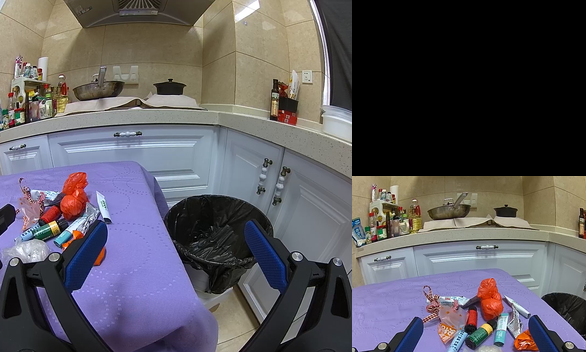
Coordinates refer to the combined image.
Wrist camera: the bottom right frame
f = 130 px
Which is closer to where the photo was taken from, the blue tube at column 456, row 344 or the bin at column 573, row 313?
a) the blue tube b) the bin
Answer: a
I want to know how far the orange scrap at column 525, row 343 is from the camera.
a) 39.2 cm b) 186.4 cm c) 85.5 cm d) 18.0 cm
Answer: d
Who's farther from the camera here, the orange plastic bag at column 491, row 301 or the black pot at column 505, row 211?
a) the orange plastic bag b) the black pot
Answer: b
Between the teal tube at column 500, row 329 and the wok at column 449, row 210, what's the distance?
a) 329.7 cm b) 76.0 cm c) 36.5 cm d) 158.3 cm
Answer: b
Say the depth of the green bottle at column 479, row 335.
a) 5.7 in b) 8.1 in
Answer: b
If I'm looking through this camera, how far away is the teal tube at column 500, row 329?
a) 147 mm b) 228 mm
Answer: b
